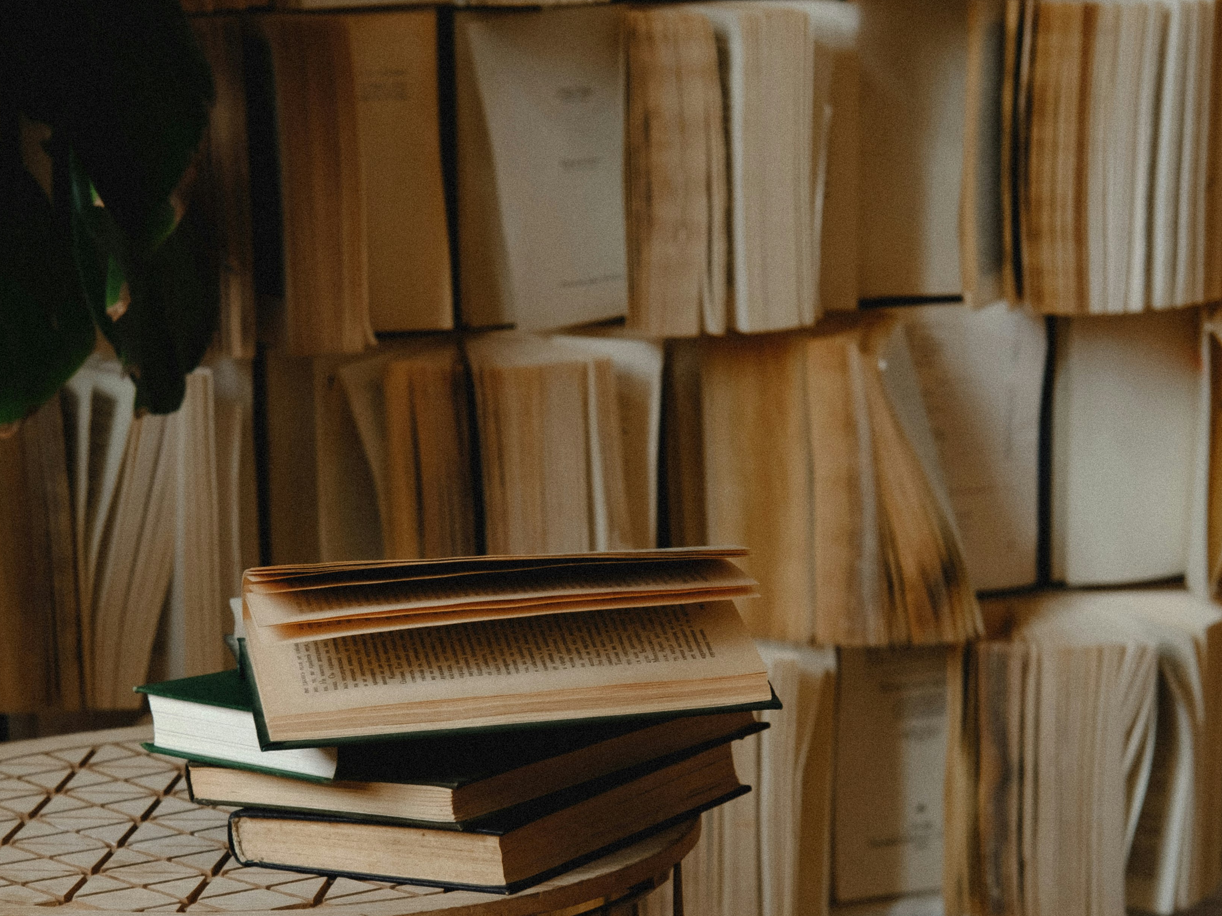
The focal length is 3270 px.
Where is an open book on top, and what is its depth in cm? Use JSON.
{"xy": [497, 643], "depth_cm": 127.1}
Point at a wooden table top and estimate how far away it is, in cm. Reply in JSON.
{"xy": [126, 864], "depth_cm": 130.7}
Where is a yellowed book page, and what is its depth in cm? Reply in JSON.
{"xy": [509, 674], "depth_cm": 126.0}
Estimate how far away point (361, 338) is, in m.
1.885
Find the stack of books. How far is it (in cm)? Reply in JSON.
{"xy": [469, 714], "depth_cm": 125.0}
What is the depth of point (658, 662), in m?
1.280
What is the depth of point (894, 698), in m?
2.138
